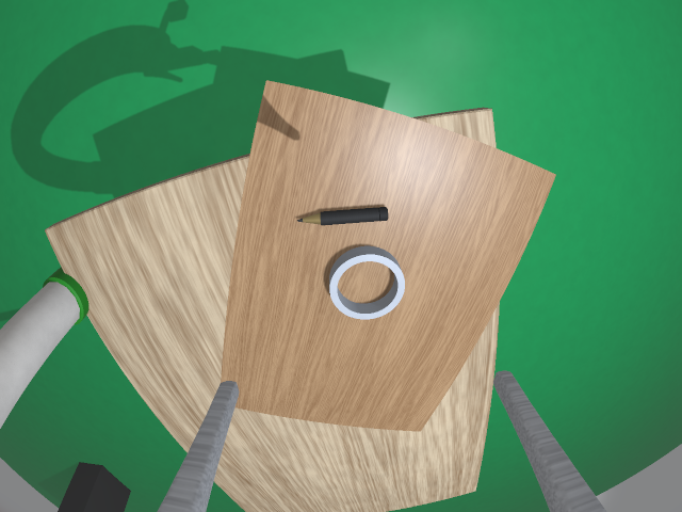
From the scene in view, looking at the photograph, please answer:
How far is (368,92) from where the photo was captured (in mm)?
988

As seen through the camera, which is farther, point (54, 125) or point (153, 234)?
point (54, 125)

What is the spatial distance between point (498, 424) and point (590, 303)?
88.9 cm

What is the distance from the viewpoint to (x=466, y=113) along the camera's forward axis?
0.363m

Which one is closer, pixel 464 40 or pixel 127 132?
pixel 464 40

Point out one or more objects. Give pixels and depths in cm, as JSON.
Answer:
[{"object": "marker", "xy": [347, 217], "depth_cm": 39.6}]

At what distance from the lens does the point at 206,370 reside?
0.514 metres

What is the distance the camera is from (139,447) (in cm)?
176.4

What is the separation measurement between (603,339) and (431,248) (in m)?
1.805

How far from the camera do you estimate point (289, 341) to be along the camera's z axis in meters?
0.492

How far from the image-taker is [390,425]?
592mm

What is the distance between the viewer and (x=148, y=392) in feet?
1.766

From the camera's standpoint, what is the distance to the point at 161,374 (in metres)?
0.518

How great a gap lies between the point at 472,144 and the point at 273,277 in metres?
0.298

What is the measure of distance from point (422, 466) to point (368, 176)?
65.2 centimetres

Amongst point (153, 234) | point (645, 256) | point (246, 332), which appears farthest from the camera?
point (645, 256)

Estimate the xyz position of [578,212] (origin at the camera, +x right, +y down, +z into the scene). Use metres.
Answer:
(0.966, -0.176, 1.191)

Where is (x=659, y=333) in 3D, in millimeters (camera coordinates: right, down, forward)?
(2090, 508, 1581)
